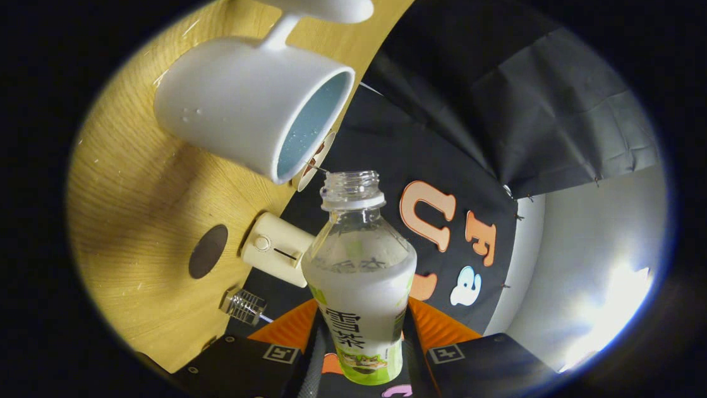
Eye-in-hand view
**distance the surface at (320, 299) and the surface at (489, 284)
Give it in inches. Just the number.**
50.2

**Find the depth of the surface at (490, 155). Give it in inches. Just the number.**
42.2

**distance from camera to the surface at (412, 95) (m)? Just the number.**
0.901

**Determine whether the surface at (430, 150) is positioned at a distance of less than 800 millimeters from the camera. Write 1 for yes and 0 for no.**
0

